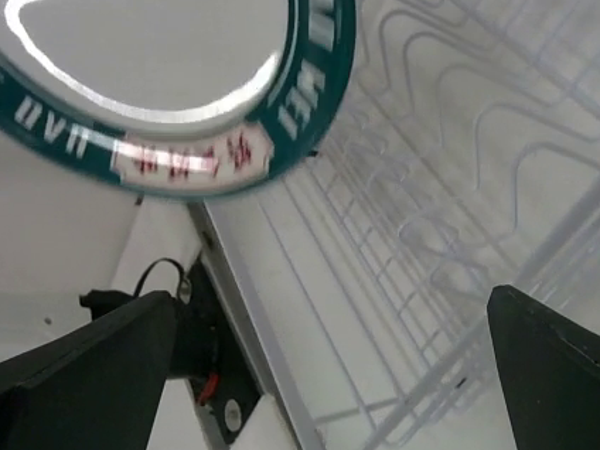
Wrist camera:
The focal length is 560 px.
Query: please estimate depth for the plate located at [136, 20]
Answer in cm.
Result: Close to 20.5 cm.
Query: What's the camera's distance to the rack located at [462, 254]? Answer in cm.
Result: The camera is 34.5 cm from the rack located at [462, 254].
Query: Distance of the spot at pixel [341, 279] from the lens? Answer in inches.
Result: Looks like 17.4 in.
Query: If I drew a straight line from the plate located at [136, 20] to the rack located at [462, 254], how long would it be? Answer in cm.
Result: Estimated: 23.2 cm.
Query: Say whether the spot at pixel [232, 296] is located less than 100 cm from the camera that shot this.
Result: yep
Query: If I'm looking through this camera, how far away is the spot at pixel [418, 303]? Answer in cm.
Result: The depth is 37.3 cm.
